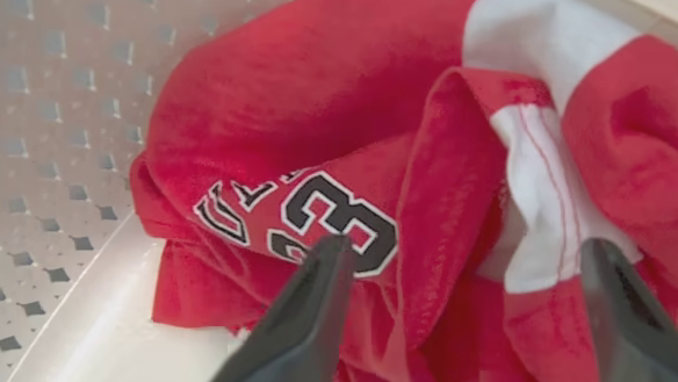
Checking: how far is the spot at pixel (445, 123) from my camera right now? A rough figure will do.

approx. 0.12 m

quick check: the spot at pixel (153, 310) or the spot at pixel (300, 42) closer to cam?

the spot at pixel (300, 42)

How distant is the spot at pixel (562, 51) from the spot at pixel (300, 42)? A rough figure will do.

approx. 0.06 m

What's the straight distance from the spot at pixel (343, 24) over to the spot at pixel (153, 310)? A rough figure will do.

approx. 0.12 m

